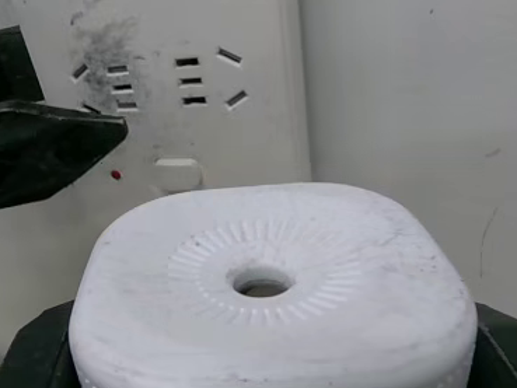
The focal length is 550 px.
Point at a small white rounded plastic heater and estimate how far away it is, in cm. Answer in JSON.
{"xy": [273, 336], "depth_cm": 6.6}
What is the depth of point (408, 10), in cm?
17.6
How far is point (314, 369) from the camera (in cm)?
6.1
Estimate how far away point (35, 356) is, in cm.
7.4
